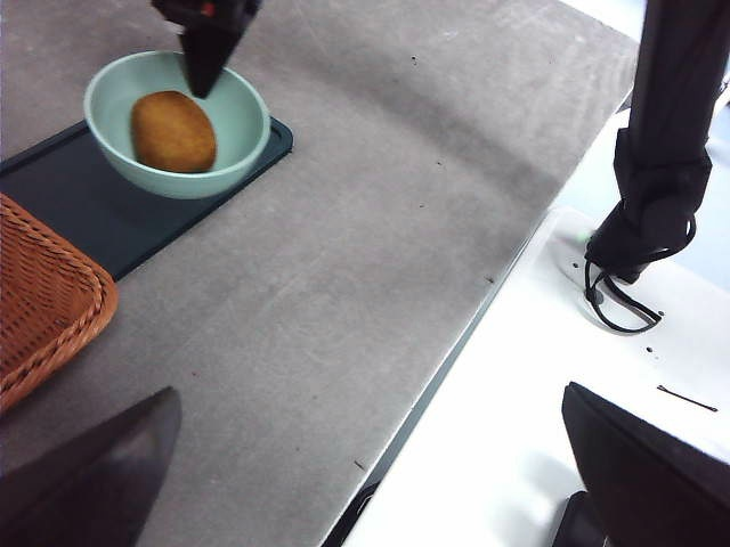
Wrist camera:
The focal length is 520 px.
Pick the farther one: the spot at pixel (x=645, y=245) or the spot at pixel (x=696, y=128). Answer in a sentence.
Of the spot at pixel (x=645, y=245) and the spot at pixel (x=696, y=128), the camera is farther from the spot at pixel (x=645, y=245).

Farther one, the spot at pixel (x=180, y=345) or the spot at pixel (x=227, y=514)? Answer in a sentence.
Looking at the spot at pixel (x=180, y=345) and the spot at pixel (x=227, y=514), the one further back is the spot at pixel (x=180, y=345).

Tell me the distance between the camera and the spot at pixel (x=435, y=133). Answer in a sentence.
The spot at pixel (x=435, y=133) sits 62.2 cm from the camera.

Say the depth of the spot at pixel (x=64, y=83). Answer in a sentence.
From where the picture was taken, the spot at pixel (x=64, y=83) is about 54.9 cm away.

What depth does the camera see the spot at pixel (x=84, y=213) at? Answer in a sentence.
The picture puts the spot at pixel (x=84, y=213) at a depth of 45.4 cm.

